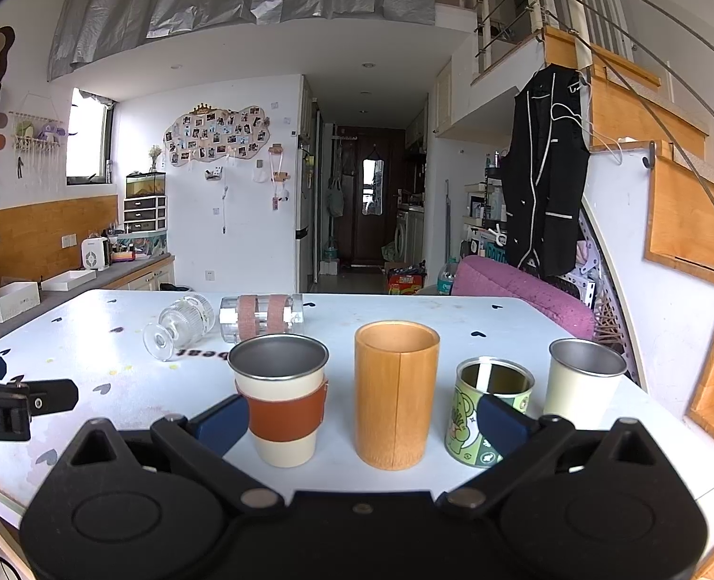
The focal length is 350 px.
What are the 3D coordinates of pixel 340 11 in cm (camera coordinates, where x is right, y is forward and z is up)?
(-9.0, 134.9, 139.2)

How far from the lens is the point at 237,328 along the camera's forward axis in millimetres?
496

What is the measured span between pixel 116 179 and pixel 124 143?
0.32m

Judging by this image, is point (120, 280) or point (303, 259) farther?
point (303, 259)

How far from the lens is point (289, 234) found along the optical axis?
2.62 metres

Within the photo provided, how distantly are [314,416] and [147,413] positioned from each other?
213 millimetres

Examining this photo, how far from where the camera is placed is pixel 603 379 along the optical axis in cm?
23.7

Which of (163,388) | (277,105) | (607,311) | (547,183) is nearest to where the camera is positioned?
(163,388)

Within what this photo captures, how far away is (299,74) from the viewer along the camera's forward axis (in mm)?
2305

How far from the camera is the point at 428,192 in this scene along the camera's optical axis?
262.1 centimetres

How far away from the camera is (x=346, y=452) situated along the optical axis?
0.988ft

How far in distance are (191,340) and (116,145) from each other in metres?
2.96

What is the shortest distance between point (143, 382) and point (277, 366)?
0.784 feet

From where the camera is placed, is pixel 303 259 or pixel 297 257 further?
pixel 303 259

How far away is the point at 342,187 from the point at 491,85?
3282 mm

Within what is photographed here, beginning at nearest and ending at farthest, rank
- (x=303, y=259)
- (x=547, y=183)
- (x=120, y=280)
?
(x=547, y=183) < (x=120, y=280) < (x=303, y=259)

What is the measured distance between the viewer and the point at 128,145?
2.37 m

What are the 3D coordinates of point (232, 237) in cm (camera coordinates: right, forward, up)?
(-97.2, 261.2, 41.4)

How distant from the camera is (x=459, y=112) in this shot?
5.724 ft

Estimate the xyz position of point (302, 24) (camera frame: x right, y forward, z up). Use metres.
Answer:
(-0.296, 1.463, 1.410)

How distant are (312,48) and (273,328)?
2046mm

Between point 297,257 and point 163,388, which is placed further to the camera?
point 297,257

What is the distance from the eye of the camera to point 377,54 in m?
1.89
